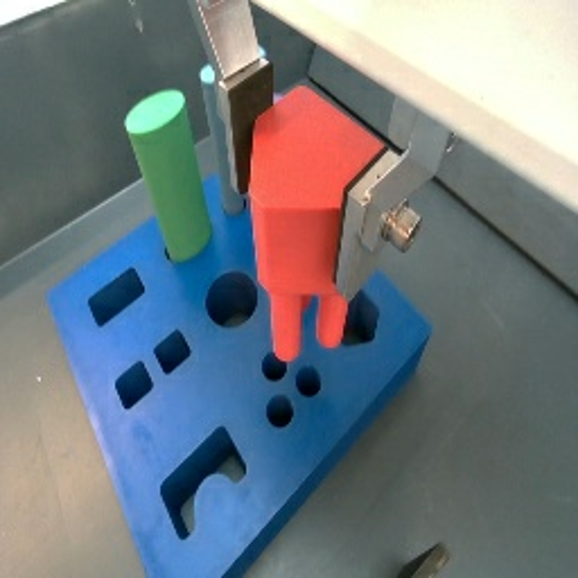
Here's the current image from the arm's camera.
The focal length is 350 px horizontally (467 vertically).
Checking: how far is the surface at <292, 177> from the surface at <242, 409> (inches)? Approximately 6.2 inches.
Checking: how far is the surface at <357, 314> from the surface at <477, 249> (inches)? Approximately 6.1 inches.
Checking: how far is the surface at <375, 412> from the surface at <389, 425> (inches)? Approximately 0.8 inches.
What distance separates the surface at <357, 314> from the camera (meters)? That's 0.310 meters.
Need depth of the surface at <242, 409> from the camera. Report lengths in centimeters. Maybe 24.6 centimeters.
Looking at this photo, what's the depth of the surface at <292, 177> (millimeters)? Approximately 122 millimeters.
